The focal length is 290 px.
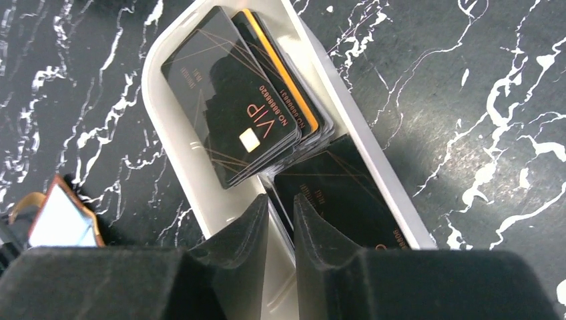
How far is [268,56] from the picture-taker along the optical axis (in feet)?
0.538

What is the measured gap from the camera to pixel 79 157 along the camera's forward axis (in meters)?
0.323

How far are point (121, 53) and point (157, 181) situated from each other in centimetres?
13.7

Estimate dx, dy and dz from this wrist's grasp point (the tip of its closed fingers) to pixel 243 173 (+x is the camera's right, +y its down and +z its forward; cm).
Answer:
(-2.0, -1.3, 1.1)

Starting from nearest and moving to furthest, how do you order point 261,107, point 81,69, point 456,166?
point 261,107, point 456,166, point 81,69

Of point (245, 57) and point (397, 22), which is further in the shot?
point (397, 22)

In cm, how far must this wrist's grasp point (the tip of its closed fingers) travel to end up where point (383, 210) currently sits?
5.4

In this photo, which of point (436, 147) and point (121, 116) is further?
point (121, 116)

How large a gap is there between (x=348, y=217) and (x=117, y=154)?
0.836 ft

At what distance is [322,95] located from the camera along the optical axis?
0.692ft

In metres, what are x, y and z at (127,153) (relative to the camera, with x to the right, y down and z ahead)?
(-0.159, -0.009, 0.293)

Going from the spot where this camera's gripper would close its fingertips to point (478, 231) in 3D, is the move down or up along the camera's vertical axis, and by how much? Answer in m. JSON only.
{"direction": "down", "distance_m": 0.023}

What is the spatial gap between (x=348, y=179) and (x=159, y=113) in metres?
0.118

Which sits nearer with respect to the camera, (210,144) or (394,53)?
(210,144)

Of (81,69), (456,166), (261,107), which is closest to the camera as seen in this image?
(261,107)

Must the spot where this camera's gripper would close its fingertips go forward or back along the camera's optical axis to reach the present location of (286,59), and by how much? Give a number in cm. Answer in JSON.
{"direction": "forward", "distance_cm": 2.5}

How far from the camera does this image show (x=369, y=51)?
19.9 cm

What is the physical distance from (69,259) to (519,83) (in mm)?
219

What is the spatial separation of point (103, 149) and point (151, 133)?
0.236 ft

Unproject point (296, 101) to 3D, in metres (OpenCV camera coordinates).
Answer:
(0.007, -0.033, 0.158)

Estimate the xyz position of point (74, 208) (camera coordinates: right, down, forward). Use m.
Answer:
(-0.229, 0.050, 0.313)

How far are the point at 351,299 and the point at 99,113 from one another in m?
0.347

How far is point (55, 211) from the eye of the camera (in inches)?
12.86

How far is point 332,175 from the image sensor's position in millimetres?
159

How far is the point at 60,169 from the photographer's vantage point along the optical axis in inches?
13.28

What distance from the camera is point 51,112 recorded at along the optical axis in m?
0.340

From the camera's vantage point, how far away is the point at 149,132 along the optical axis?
280mm
